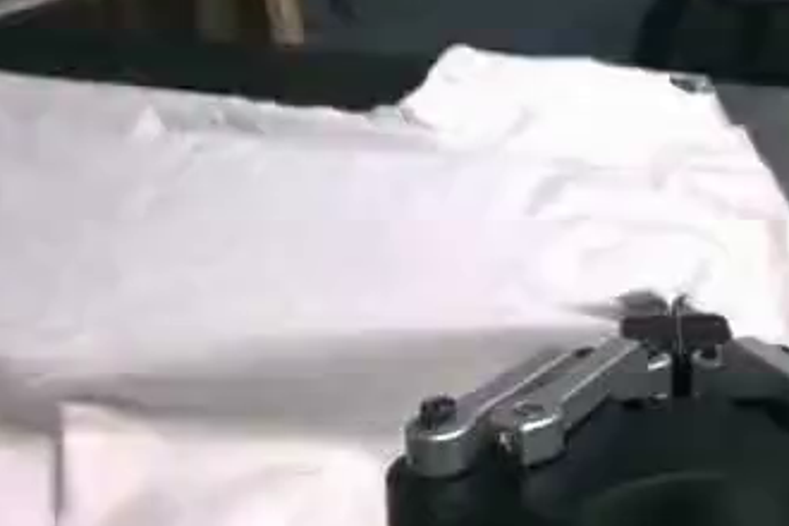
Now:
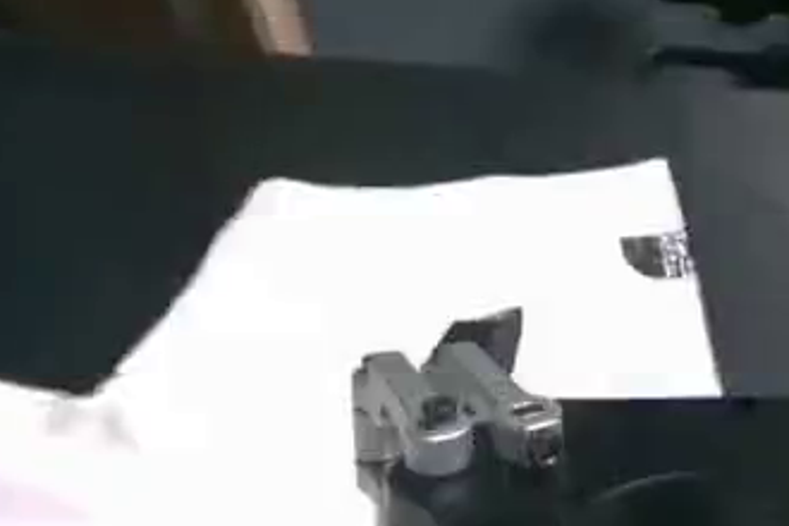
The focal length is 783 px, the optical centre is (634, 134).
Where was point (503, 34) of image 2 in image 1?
hidden
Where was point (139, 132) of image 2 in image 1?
[242, 84]
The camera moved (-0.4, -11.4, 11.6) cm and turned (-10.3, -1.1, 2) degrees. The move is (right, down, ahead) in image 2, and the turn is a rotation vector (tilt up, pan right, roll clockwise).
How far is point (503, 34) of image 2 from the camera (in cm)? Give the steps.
Match in image 1: hidden, so can't triangulate
Depth by eye ≈ 226.8 cm
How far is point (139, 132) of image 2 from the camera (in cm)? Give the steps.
Match in image 1: (242, 84)
Lens distortion: small
Without the rotation = (242, 84) rotated by (10.3, 1.1, -2) degrees = (247, -45)
Parallax in y = -45 - 132 = -177 px
Pixels from centre = -45 - 134 = -179 px
Depth = (focal length · move down - pixels from centre · move ahead) / parallax = (783 · (-11.4) - (-179) · 11.6) / (-177) = (-8926.2 - (-2076.4)) / (-177) = -6849.8 / (-177) = 38.7 cm
